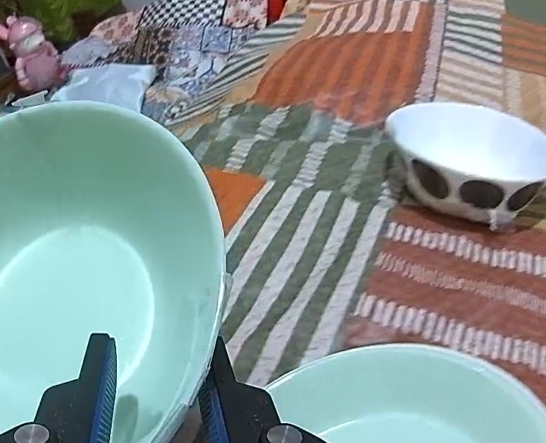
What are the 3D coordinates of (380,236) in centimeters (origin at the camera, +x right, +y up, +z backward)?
(7.4, -1.0, -30.4)

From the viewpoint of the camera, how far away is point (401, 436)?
0.646 feet

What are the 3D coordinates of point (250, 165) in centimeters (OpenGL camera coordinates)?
(-1.8, 4.7, -38.1)

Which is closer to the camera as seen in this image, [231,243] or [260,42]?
[231,243]

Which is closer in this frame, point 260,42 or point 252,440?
point 252,440

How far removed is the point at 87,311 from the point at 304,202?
0.223 m

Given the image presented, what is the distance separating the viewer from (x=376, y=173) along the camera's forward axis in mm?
362

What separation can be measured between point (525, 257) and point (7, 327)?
303mm

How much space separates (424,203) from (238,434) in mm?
278

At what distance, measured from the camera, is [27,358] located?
137mm

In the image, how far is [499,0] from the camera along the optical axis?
547mm

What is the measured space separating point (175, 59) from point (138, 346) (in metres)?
0.960

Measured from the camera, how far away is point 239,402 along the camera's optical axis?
0.088 meters

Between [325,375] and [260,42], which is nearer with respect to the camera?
[325,375]

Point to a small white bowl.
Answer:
[472, 165]

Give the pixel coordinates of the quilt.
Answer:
(494, 281)

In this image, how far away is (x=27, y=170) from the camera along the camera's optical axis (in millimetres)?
152

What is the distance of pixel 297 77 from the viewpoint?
475 millimetres

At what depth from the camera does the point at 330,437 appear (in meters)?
0.200
